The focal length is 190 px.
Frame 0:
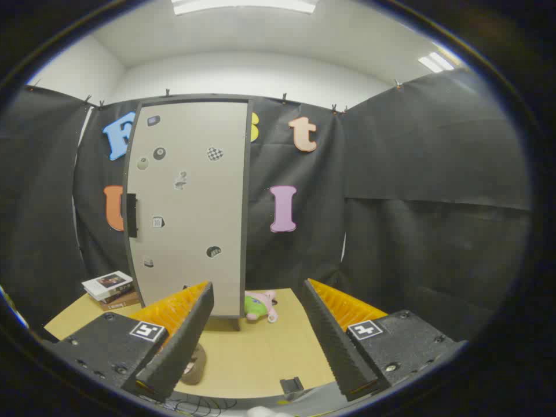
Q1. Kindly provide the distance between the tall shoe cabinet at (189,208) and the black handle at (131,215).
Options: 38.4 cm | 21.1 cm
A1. 21.1 cm

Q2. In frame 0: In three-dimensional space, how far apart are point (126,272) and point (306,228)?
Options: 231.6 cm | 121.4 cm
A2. 121.4 cm

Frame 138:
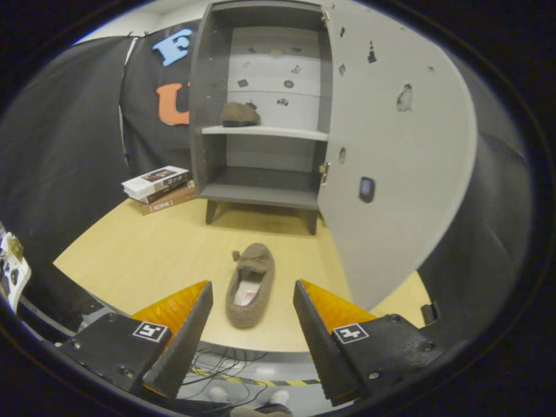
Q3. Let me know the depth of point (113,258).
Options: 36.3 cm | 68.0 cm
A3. 36.3 cm

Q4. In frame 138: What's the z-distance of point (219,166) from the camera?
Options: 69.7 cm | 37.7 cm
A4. 69.7 cm

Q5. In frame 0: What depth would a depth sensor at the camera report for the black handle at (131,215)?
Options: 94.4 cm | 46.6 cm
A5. 46.6 cm

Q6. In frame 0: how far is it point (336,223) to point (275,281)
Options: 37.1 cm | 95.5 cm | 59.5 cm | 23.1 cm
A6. 59.5 cm

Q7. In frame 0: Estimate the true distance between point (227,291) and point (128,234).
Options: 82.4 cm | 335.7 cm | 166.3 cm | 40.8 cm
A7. 40.8 cm

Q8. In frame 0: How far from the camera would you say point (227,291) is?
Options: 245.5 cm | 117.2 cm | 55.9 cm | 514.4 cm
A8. 55.9 cm

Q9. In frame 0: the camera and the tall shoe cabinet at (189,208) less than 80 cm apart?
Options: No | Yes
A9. Yes

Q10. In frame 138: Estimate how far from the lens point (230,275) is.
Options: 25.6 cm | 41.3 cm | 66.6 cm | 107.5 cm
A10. 41.3 cm

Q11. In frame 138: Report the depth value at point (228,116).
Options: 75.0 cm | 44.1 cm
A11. 44.1 cm

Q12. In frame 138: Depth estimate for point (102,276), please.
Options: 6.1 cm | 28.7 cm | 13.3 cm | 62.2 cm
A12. 28.7 cm

